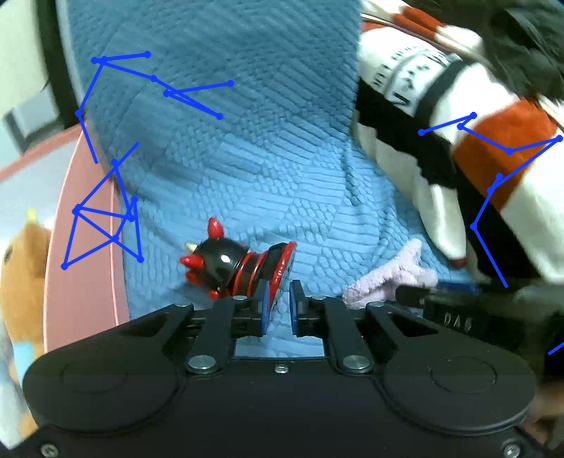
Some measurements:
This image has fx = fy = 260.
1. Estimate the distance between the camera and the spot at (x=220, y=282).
It's about 19.7 cm away.
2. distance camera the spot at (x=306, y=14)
The depth is 24.6 cm.
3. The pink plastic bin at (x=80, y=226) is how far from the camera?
About 17.8 cm from the camera.
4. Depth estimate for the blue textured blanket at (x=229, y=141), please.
It's roughly 32.7 cm from the lens.
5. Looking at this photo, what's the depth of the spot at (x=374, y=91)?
About 34.0 cm.
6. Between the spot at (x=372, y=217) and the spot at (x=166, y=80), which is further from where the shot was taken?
It's the spot at (x=372, y=217).
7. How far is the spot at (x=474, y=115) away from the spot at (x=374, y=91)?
The distance is about 15.8 cm.
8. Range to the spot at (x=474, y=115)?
Looks like 22.7 cm.
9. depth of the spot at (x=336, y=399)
The camera is 4.7 cm from the spot at (x=336, y=399).
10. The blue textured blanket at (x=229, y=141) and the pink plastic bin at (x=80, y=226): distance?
Close to 21.2 cm.
